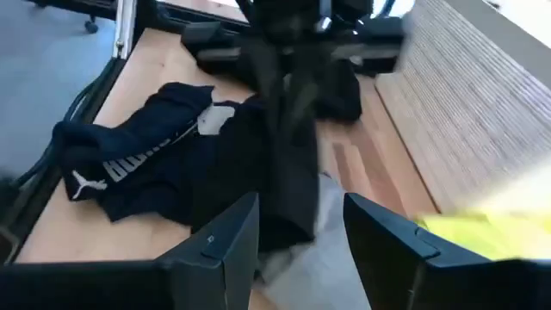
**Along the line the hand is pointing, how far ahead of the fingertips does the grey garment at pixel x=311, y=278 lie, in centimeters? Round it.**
The grey garment at pixel x=311, y=278 is 8 cm ahead.

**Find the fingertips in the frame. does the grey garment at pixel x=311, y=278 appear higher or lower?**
The grey garment at pixel x=311, y=278 is lower in the frame.

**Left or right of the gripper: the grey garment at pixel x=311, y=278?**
Confirmed: right.

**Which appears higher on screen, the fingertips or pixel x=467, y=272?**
The fingertips are higher in the 2D image.

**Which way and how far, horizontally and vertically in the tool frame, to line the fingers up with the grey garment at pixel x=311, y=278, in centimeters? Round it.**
The gripper should go 1 cm to the right and 12 cm down.

